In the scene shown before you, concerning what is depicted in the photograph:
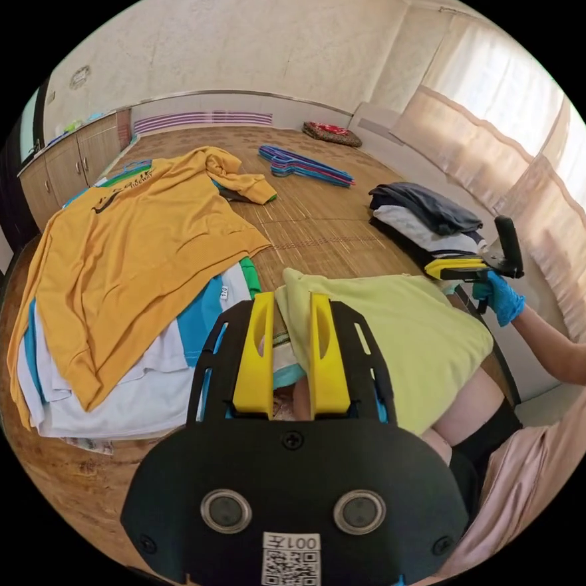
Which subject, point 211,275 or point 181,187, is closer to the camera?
point 211,275

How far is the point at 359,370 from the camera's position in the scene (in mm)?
72

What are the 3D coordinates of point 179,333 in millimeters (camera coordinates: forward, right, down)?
(224, -155, 54)

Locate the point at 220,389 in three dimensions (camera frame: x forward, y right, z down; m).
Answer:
(0.065, -0.029, 0.038)

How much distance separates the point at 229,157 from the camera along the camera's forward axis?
1.500ft

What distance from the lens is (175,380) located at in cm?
19.5

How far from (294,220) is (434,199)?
41.5cm

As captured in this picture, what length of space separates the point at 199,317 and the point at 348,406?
239 mm

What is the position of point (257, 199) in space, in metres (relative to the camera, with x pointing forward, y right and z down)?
(0.462, -0.096, -0.251)

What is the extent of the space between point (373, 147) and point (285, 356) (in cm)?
219.7

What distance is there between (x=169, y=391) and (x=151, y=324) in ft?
0.303

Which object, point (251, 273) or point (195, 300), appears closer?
point (195, 300)

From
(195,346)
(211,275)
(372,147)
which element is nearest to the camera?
(195,346)

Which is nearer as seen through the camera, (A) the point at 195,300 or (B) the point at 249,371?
(B) the point at 249,371

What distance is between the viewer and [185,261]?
26.7 cm

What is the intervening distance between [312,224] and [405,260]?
11.12 inches

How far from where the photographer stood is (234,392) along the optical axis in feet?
0.214

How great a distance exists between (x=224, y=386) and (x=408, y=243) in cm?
57.4

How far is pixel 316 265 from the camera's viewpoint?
1.221 ft

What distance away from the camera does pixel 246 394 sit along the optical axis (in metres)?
0.065

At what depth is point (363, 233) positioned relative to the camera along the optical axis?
1.629 ft

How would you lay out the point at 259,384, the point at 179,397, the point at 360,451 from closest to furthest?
1. the point at 360,451
2. the point at 259,384
3. the point at 179,397

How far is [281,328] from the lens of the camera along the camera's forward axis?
27.2cm
